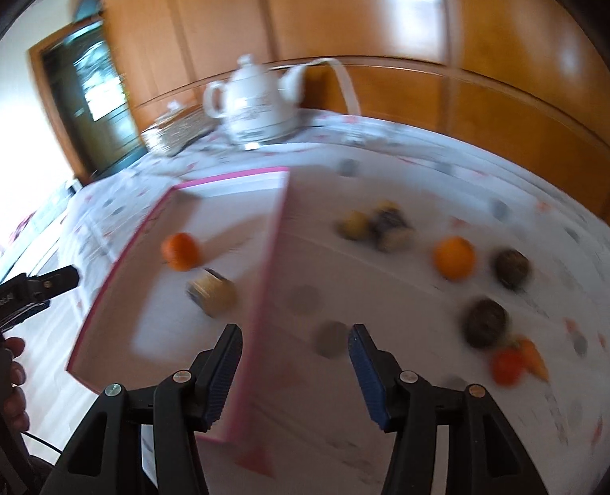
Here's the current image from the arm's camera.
Between point (471, 280) and the pink tray at (270, 240), the distance is 19.1 cm.
Along the camera's viewing axis, the pink tray at (270, 240) is 20.6 cm out.
The estimated distance from point (330, 370) to point (326, 72) is 52.3 cm.
From the lens, point (296, 325) is about 18.1 cm away.
The distance from the camera to point (188, 200) is 33.5 cm.
